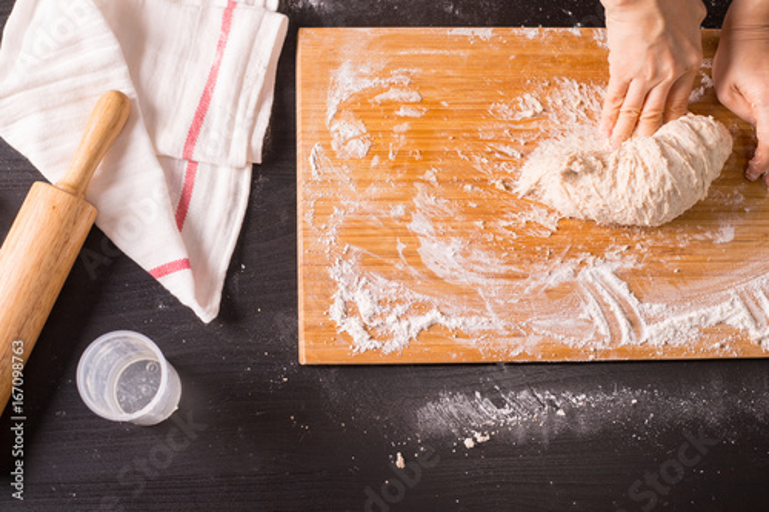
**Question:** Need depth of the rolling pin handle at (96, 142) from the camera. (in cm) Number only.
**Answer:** 79.7

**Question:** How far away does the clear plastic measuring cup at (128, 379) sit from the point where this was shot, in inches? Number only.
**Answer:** 31.7

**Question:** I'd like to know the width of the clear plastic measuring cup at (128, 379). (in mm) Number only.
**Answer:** 75

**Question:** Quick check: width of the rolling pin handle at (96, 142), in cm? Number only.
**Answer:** 2.4

